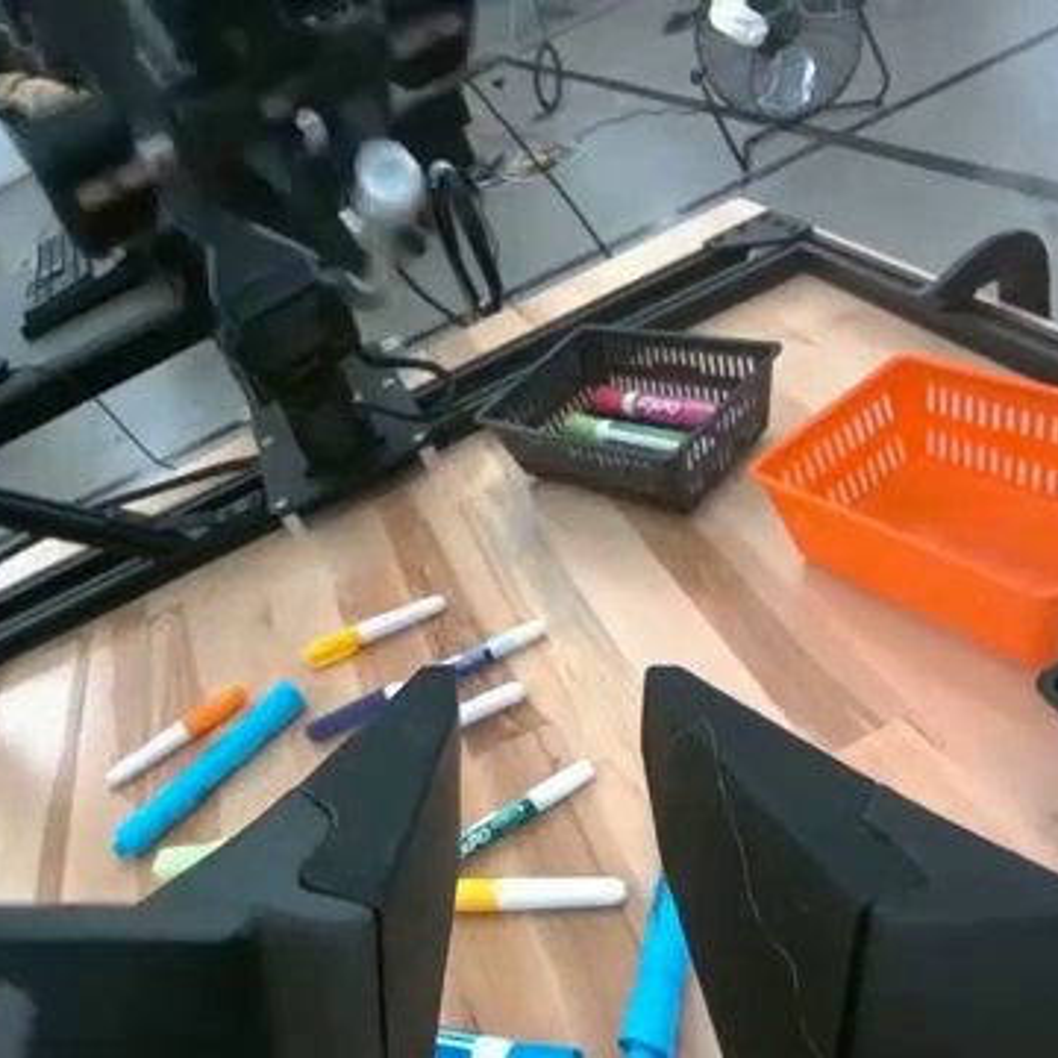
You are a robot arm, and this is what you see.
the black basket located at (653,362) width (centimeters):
16.7
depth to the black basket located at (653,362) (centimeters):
60.4
